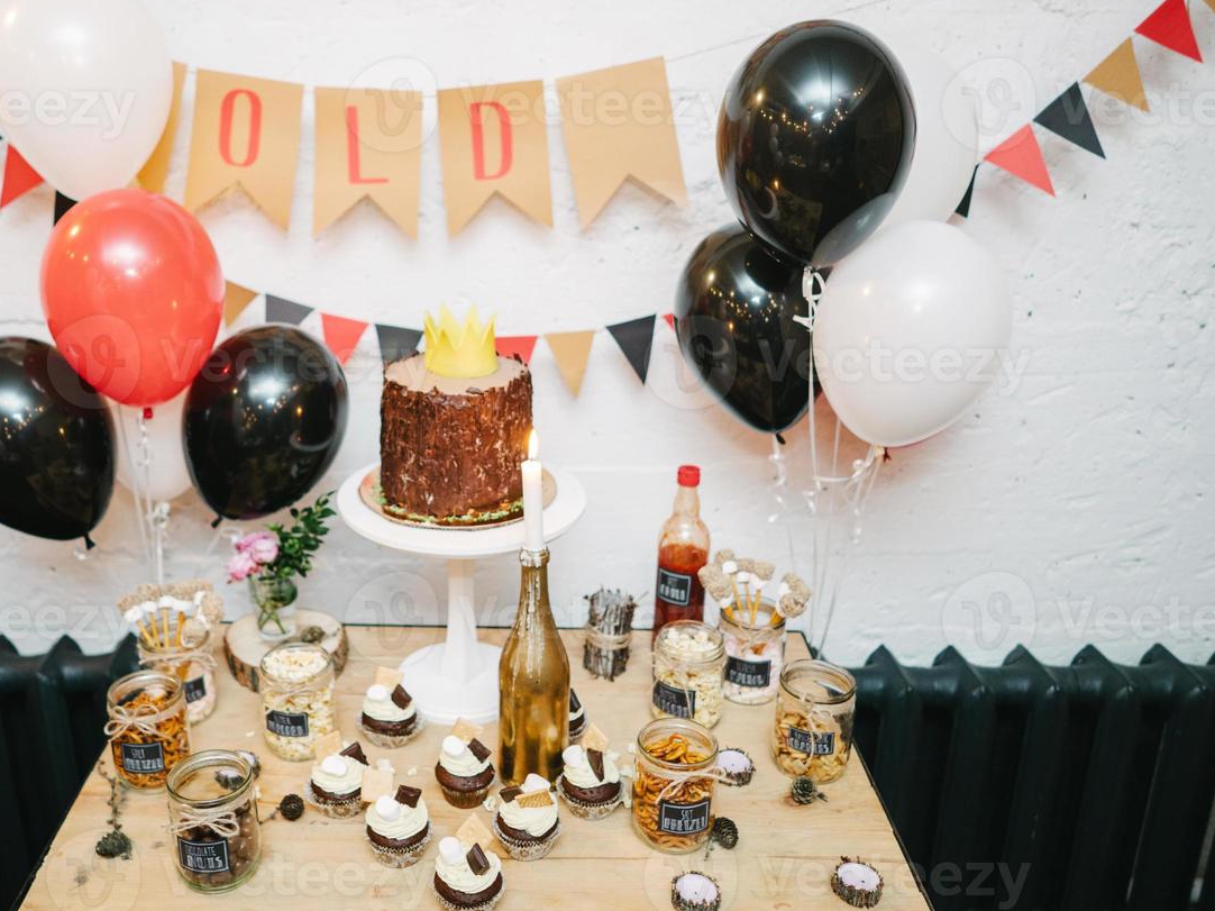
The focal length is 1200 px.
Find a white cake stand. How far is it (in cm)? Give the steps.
Pixel: (459, 655)
Endpoints: (450, 723), (459, 529)
Span in pixels = √((459 − 450)² + (723 − 529)²) = 194 px
True span ≈ 24.8 cm
Depth = focal length × true span / span in pixels = 1200 × 24.8 / 194 = 153.4 cm
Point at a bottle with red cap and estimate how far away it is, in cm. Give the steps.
Pixel: (681, 556)
Endpoints: (673, 620), (691, 466)
Span in pixels = √((691 − 673)² + (620 − 466)²) = 155 px
True span ≈ 21.1 cm
Depth = focal length × true span / span in pixels = 1200 × 21.1 / 155 = 163.4 cm
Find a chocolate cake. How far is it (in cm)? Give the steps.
Pixel: (454, 442)
Endpoints: (427, 519), (500, 356)
Span in pixels = √((500 − 427)² + (519 − 356)²) = 179 px
True span ≈ 21.5 cm
Depth = focal length × true span / span in pixels = 1200 × 21.5 / 179 = 144.1 cm
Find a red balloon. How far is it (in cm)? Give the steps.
Pixel: (131, 294)
Endpoints: (110, 191), (156, 403)
Span in pixels = √((156 − 110)² + (403 − 191)²) = 217 px
True span ≈ 25.9 cm
Depth = focal length × true span / span in pixels = 1200 × 25.9 / 217 = 143.2 cm
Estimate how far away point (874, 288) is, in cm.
139.2
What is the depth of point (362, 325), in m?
1.76
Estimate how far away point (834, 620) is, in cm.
191.4
